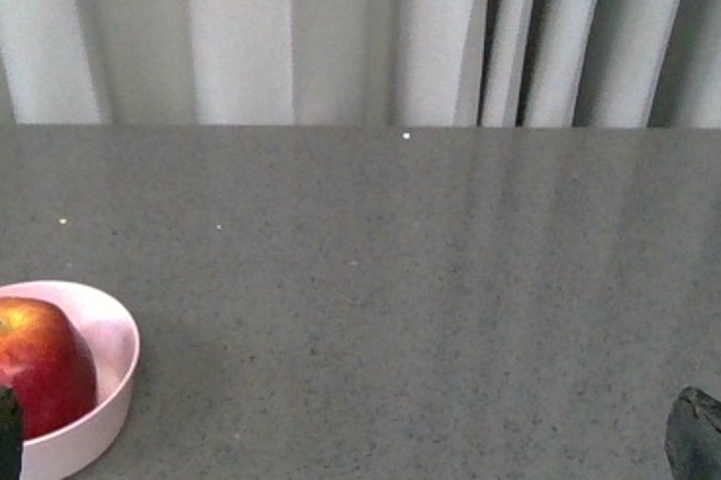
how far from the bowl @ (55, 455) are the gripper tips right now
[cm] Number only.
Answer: 29.7
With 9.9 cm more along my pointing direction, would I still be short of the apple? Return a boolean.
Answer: true
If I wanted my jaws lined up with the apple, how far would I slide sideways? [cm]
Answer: 12.9 to the left
